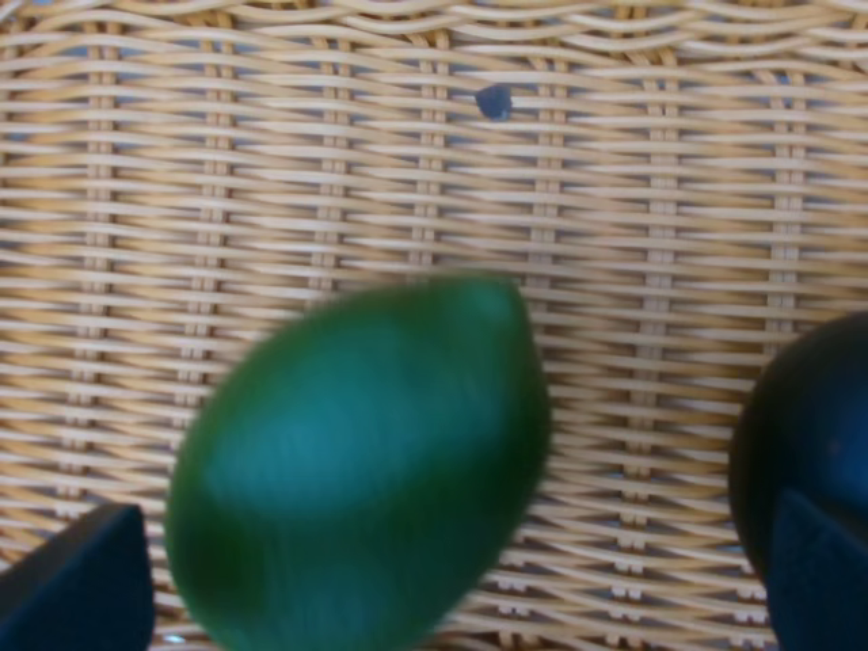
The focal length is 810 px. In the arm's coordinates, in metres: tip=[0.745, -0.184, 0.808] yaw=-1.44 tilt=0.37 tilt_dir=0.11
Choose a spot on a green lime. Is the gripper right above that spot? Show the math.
Green lime: at (360, 461)
Spot straight below the gripper: (461, 522)
Offset right in the image ≈ -0.015 m
Offset up in the image ≈ 0.010 m
Image right, in the arm's axes = (cos(yaw), sin(yaw)) = (cos(-1.44), sin(-1.44)) = (0.130, -0.991)
Image up, in the arm's axes = (-sin(yaw), cos(yaw)) = (0.991, 0.130)
Move = offset right × image right + offset up × image up = -0.015 × (0.130, -0.991) + 0.010 × (0.991, 0.130) = (0.008, 0.016) m
Target = tip + move = (0.745, -0.184) + (0.008, 0.016) = (0.753, -0.168) m
Length of the move = √(0.008² + 0.016²) = 0.018 m
Lined up (within 0.02 m)? 0.018 < 0.02, so yes
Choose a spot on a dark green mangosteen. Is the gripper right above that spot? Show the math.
Dark green mangosteen: at (803, 448)
Spot straight below the gripper: (461, 522)
Offset right in the image ≈ 0.055 m
Offset up in the image ≈ 0.011 m
Image right, in the arm's axes = (cos(yaw), sin(yaw)) = (cos(-1.44), sin(-1.44)) = (0.130, -0.991)
Image up, in the arm's axes = (-sin(yaw), cos(yaw)) = (0.991, 0.130)
Move = offset right × image right + offset up × image up = 0.055 × (0.130, -0.991) + 0.011 × (0.991, 0.130) = (0.018, -0.053) m
Target = tip + move = (0.745, -0.184) + (0.018, -0.053) = (0.763, -0.237) m
Length of the move = √(0.018² + (-0.053)²) = 0.056 m
Lined up (within 0.02 m)? 0.056 ≥ 0.02, so no
